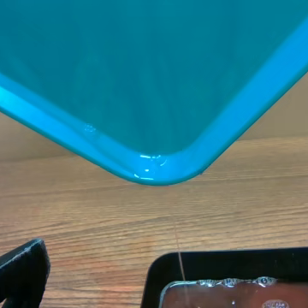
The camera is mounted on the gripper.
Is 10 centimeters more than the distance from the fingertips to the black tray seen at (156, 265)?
No.

